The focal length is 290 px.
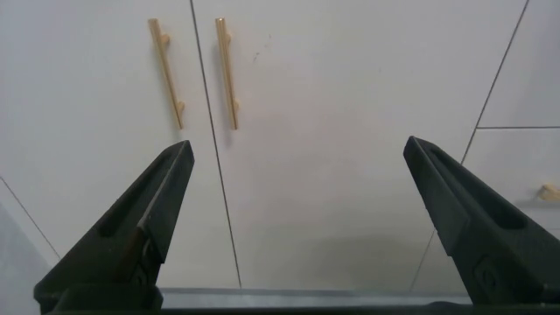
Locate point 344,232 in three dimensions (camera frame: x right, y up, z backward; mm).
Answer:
(129, -140, -562)

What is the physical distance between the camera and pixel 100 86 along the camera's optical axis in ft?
1.320

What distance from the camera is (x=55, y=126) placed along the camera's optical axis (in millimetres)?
444

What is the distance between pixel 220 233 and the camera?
57.9 cm

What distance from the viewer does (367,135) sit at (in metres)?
0.432

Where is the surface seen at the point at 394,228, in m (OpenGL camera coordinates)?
(0.225, -0.131, -0.552)

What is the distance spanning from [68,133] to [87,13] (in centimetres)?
20.1

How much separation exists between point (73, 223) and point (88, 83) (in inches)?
13.14

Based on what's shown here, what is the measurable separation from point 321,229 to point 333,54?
335 mm

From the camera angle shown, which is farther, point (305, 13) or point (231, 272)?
point (231, 272)

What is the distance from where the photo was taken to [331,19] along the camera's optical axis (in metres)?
0.340

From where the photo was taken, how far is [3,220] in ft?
1.828

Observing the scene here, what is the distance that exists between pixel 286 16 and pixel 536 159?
456mm

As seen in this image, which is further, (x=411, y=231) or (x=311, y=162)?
(x=411, y=231)

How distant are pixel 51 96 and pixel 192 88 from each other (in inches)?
8.48

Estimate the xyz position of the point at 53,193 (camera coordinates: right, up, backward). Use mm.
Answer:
(-426, -61, -530)

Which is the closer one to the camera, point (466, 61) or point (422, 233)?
point (466, 61)

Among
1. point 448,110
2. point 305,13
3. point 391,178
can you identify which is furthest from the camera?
point 391,178

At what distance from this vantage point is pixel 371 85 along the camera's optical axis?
387 millimetres

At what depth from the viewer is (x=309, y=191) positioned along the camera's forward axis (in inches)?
19.78

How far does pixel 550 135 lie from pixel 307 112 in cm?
37.4

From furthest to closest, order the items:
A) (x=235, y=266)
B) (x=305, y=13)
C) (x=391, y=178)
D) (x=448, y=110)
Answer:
(x=235, y=266)
(x=391, y=178)
(x=448, y=110)
(x=305, y=13)

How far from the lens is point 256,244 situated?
1.953 ft
